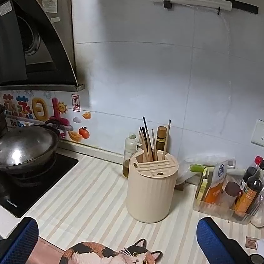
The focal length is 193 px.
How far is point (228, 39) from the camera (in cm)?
41.9
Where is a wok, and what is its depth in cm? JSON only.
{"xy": [24, 151], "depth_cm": 71.1}
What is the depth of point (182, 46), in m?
0.50
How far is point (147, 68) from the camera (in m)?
0.60
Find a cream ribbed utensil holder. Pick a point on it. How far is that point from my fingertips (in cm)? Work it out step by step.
Where the fingertips would meet: at (114, 210), depth ~ 13.1 cm
Cream ribbed utensil holder: at (151, 189), depth ~ 52.6 cm
Forward = object depth - fingertip depth = 52.6 - 13.1 = 39.5 cm
Right of the fingertips ~ 10.2 cm
Down from the fingertips ~ 4.6 cm
Distance = sqrt(forward**2 + right**2 + down**2) = sqrt(39.5**2 + 10.2**2 + 4.6**2) = 41.1 cm
